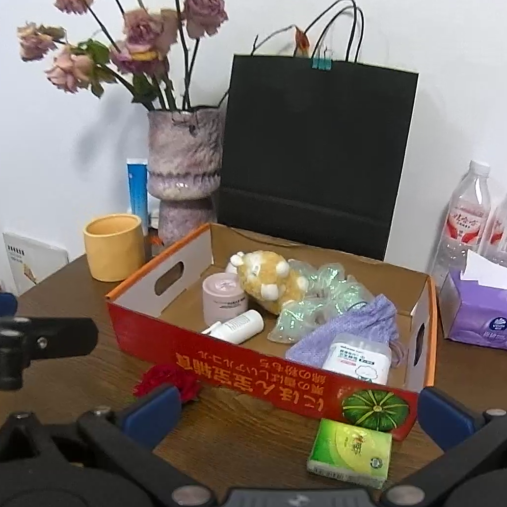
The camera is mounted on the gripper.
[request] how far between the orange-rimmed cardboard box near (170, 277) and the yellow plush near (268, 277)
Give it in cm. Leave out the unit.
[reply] 15.1
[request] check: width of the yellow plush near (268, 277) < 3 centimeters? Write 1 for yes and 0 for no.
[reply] 0
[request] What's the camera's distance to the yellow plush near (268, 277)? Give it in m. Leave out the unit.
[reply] 0.390
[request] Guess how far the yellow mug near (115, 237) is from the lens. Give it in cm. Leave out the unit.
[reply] 46.9
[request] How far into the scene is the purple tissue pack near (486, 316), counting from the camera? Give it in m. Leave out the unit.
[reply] 0.433
